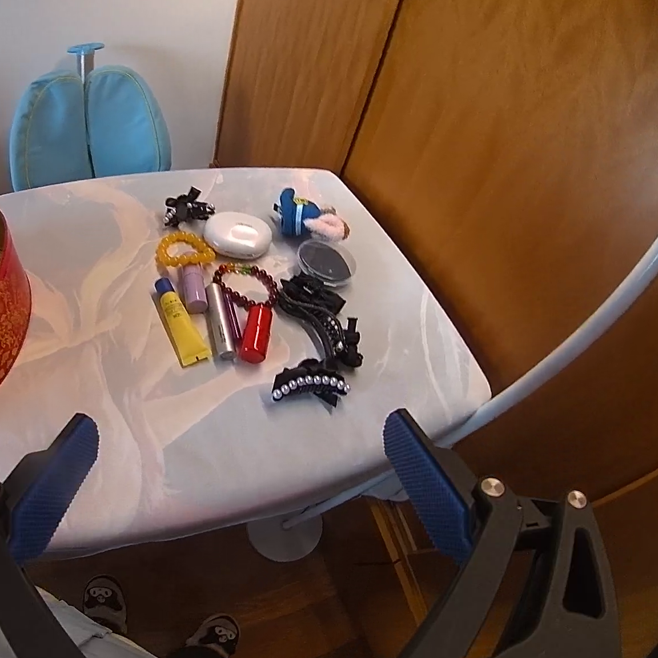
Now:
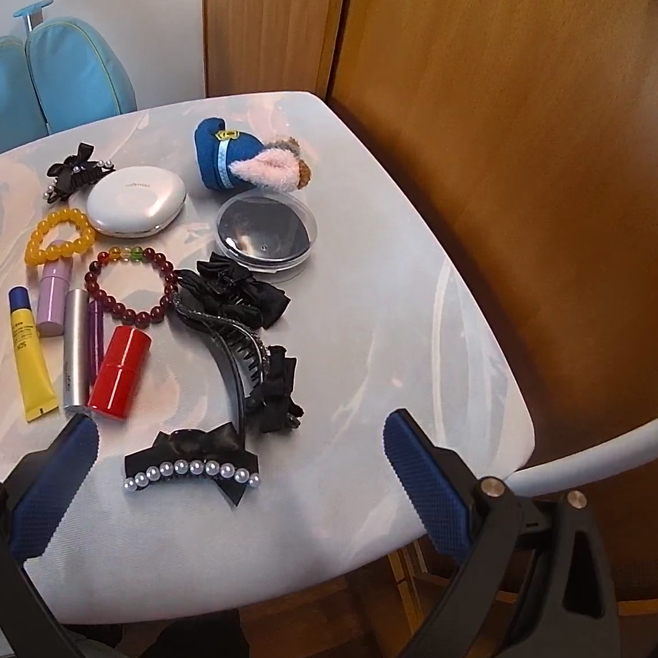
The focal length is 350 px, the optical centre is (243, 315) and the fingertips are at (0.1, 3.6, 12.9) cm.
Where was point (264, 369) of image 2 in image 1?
[345, 331]
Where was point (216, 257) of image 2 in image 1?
[303, 276]
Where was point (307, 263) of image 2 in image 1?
[347, 285]
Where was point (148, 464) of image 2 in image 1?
[290, 378]
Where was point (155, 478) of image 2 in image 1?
[294, 387]
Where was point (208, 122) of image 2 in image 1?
[288, 191]
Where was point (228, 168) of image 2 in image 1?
[302, 222]
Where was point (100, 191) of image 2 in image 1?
[216, 223]
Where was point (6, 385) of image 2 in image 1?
[157, 343]
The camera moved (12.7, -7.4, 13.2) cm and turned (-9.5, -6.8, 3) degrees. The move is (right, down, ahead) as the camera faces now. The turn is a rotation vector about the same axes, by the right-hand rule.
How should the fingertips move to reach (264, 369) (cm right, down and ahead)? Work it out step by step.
Match in image 1: (345, 331)
Lens distortion: small
Without the rotation = (345, 331) rotated by (9.5, 6.8, -3) degrees = (392, 265)
Parallax in x = 392 - 264 = 128 px
Pixels from centre = 392 - 243 = 149 px
Depth = (focal length * move right - pixels from centre * move ahead) / parallax = (350 * 12.7 - 149 * 13.2) / 128 = (4445 - 1966.8) / 128 = 2478.2 / 128 = 19.4 cm
Right of the camera = (x - centre x) * depth / focal length = (264 - 243) * 19.4 / 350 = 1.2 cm
Down from the camera = (y - centre y) * depth / focal length = (369 - 315) * 19.4 / 350 = 3.0 cm
Offset = (right, down, depth) - fingertips = (1.2, 3.0, 19.4) - (0.1, 3.6, 12.9) = (1.1, -0.6, 6.5) cm
Between the fingers? no
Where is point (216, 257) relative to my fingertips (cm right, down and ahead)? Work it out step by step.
Match in image 1: (303, 276)
Lens distortion: small
Without the rotation = (303, 276) rotated by (9.5, 6.8, -3) degrees = (346, 209)
Parallax in x = 346 - 216 = 130 px
Pixels from centre = 346 - 243 = 103 px
Depth = (focal length * move right - pixels from centre * move ahead) / parallax = (350 * 12.7 - 103 * 13.2) / 130 = (4445 - 1359.6) / 130 = 3085.4 / 130 = 23.7 cm
Right of the camera = (x - centre x) * depth / focal length = (216 - 243) * 23.7 / 350 = -1.8 cm
Down from the camera = (y - centre y) * depth / focal length = (257 - 315) * 23.7 / 350 = -3.9 cm
Offset = (right, down, depth) - fingertips = (-1.8, -3.9, 23.7) - (0.1, 3.6, 12.9) = (-1.9, -7.5, 10.8) cm
Between the fingers? no
